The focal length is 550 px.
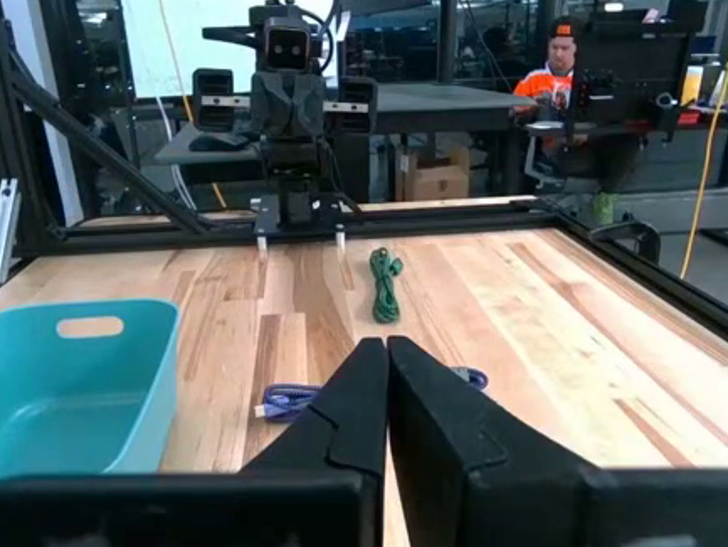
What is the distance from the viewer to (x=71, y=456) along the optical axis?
0.346m

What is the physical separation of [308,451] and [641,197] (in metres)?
3.994

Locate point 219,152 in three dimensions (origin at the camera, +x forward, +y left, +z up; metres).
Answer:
(1.038, 0.282, 0.236)

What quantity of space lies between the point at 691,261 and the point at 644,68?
3.890 ft

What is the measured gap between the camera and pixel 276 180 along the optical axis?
734 millimetres

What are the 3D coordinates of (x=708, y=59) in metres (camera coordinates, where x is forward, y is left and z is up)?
(2.443, -1.529, 0.950)

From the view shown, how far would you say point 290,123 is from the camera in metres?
0.541

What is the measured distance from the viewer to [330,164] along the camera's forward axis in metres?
0.738

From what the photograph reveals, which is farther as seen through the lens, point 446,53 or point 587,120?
point 587,120

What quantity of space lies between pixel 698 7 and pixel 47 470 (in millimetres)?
2578

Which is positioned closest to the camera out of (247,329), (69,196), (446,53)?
(247,329)

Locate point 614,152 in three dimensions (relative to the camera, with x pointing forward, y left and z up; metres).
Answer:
(2.844, -1.293, 0.628)

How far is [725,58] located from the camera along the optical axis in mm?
2696

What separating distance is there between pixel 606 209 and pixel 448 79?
2.063 metres

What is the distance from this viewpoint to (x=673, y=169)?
11.920 ft

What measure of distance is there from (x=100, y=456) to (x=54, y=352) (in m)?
0.089

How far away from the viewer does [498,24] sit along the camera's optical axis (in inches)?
134.35

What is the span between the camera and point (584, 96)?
2.216 meters

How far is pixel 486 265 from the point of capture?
65.7cm

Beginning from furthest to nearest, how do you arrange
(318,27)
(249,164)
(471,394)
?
(249,164) → (318,27) → (471,394)

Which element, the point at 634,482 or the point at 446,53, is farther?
the point at 446,53

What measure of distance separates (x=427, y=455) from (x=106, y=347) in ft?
1.220

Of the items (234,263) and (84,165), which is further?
(84,165)
